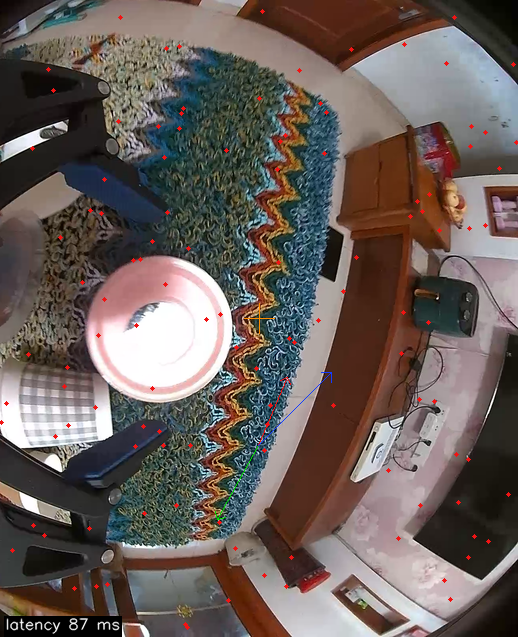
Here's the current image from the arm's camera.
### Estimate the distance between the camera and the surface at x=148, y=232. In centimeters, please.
18 cm.

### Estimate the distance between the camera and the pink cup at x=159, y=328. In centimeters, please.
10 cm.

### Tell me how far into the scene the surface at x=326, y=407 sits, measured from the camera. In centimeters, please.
107 cm.

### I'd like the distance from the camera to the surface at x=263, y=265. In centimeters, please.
23 cm.

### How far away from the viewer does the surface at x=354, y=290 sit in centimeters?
107 cm.

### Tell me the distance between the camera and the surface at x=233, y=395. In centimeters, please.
24 cm.

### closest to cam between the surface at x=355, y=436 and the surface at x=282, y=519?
The surface at x=355, y=436.

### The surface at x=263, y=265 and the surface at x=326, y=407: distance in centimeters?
104 cm.

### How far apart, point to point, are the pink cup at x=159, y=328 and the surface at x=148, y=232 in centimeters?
12 cm.

